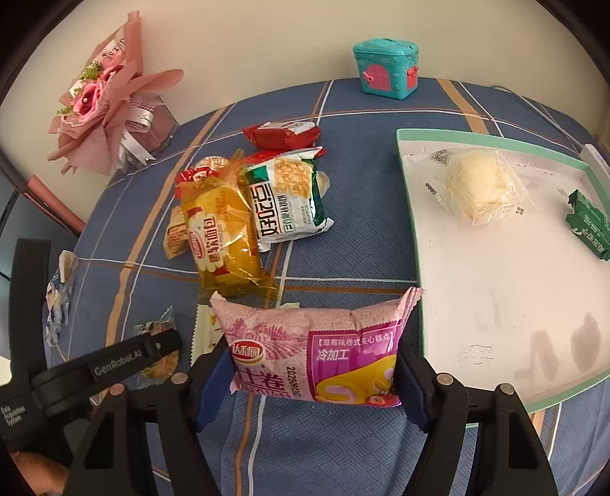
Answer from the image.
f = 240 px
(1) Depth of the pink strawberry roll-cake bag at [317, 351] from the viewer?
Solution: 0.086 metres.
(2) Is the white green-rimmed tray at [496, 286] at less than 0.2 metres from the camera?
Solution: Yes.
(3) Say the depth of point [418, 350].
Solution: 0.132 metres.
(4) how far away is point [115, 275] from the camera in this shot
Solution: 0.256 metres.
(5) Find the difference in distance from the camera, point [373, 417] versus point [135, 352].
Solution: 0.022 metres.
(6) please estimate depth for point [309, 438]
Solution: 0.126 metres.
